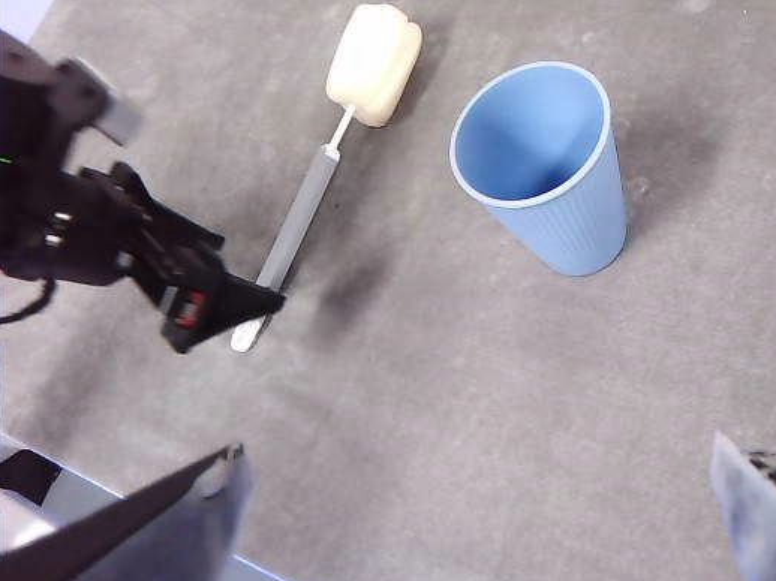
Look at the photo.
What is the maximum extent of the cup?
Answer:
11.4 centimeters
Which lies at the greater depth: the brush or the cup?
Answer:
the brush
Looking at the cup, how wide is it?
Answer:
7.8 centimeters
